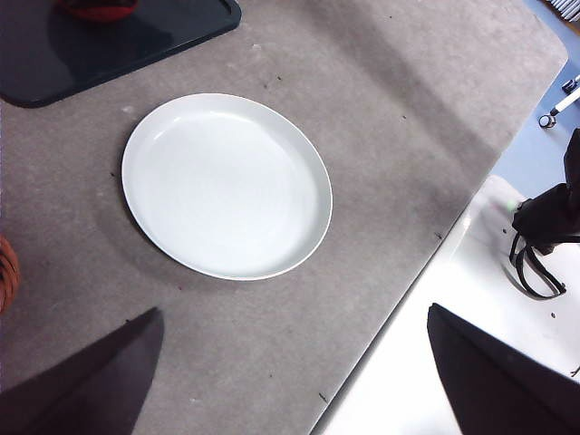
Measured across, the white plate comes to 187 mm.
